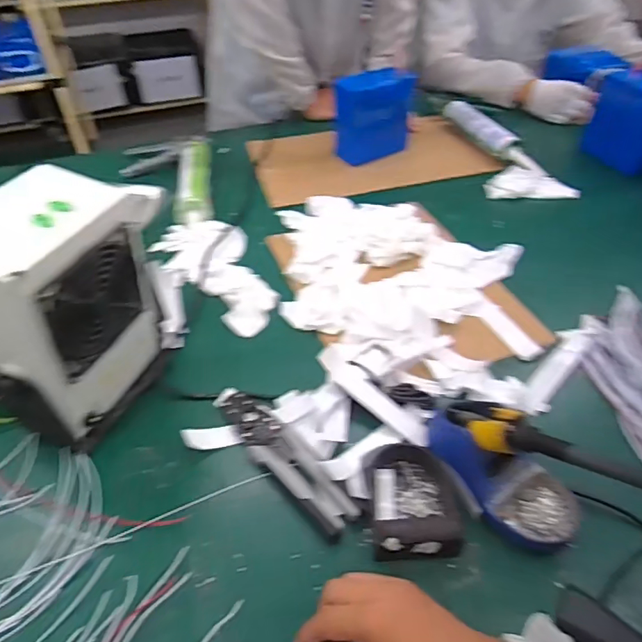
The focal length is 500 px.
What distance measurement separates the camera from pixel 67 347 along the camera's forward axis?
0.435 m

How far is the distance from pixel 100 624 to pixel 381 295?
456mm

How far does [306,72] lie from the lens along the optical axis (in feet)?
3.451

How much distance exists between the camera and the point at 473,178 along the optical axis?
2.879 feet

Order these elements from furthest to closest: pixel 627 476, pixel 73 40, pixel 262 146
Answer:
pixel 73 40
pixel 262 146
pixel 627 476

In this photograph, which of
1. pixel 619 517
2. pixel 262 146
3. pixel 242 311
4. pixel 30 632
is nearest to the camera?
pixel 30 632

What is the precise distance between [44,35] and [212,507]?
176.6 centimetres

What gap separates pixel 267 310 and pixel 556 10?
3.695ft

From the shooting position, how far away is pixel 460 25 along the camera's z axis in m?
1.169

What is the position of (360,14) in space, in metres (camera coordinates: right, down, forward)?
(0.079, -0.608, 1.002)

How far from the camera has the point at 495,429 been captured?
438 millimetres

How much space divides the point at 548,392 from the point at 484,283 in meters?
0.183

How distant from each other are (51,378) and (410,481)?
34.8 cm

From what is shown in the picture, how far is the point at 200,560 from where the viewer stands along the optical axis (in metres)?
0.440

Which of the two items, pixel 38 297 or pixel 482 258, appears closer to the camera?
pixel 38 297

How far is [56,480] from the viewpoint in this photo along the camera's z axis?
500 millimetres

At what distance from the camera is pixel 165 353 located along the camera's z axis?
2.007 ft

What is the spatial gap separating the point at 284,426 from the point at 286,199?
1.527 feet

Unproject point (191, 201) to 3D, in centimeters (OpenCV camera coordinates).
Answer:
(-20.8, -19.1, 80.8)

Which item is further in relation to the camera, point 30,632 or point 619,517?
point 619,517

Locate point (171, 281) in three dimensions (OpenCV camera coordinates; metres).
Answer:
(-0.214, -0.057, 0.723)

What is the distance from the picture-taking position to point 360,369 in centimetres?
56.1

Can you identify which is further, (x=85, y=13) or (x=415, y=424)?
(x=85, y=13)
